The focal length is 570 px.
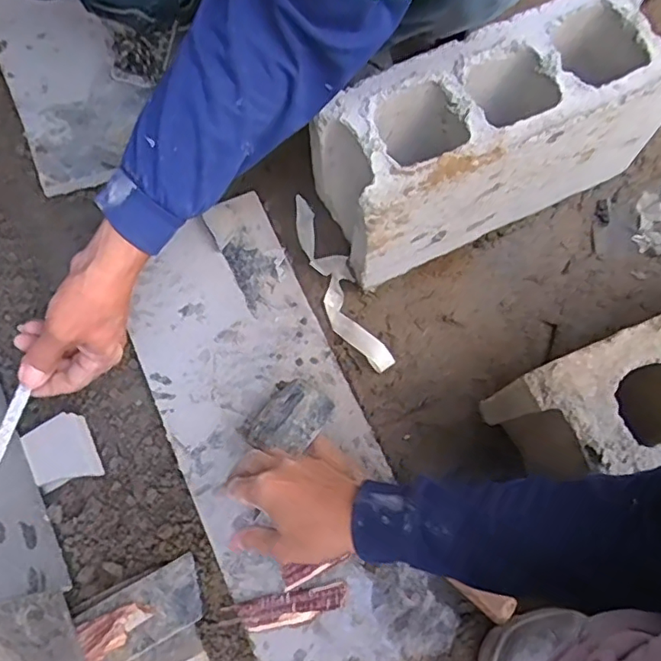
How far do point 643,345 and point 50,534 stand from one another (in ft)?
2.141

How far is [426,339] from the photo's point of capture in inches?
28.06

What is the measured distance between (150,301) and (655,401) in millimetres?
566

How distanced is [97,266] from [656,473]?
47.2 centimetres

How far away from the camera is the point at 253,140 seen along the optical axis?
0.517m

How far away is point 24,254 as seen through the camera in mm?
762

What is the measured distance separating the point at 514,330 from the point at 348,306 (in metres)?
0.213

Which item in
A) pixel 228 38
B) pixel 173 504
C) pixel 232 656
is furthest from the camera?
pixel 173 504

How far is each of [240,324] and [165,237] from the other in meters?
0.202

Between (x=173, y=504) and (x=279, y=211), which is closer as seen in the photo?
(x=173, y=504)

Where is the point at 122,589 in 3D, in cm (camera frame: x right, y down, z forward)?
(-23.0, 28.6, 61.0)

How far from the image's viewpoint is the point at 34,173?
772 millimetres

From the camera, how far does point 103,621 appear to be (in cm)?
58.4

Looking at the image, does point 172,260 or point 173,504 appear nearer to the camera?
point 173,504

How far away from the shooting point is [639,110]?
62.9cm

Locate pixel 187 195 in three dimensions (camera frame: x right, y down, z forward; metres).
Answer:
(-0.125, -0.116, 0.504)

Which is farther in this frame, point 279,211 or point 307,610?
point 279,211

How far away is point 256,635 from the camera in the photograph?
22.99 inches

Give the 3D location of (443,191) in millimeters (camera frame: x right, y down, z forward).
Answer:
(113, -137, 575)

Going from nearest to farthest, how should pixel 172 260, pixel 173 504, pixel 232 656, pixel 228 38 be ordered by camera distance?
pixel 228 38 < pixel 232 656 < pixel 173 504 < pixel 172 260

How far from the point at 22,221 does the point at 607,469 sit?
75.6 cm

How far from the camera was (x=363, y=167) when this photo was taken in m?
0.586

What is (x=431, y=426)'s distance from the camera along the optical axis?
2.230 feet
